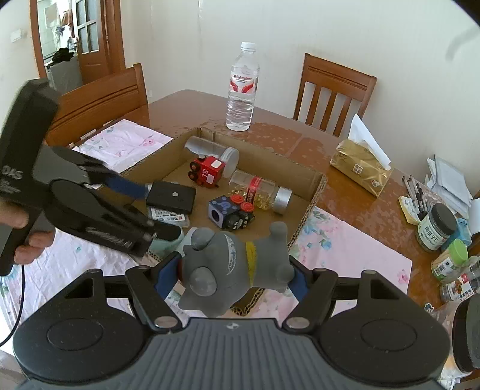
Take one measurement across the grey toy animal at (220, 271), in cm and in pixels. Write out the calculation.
True size: about 6.1 cm
Opposite edges: (178, 274), (292, 266)
Apparent size = sqrt((292 - 178)^2 + (274 - 266)^2) = 114 px
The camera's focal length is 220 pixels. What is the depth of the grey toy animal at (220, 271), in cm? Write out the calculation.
Distance = focal length * true size / apparent size = 220 * 6.1 / 114 = 11.8 cm
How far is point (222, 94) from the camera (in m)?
1.403
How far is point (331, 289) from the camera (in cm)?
7.4
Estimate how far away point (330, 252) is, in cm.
31.4
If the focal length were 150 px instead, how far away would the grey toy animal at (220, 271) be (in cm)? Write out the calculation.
Distance = focal length * true size / apparent size = 150 * 6.1 / 114 = 8.0 cm
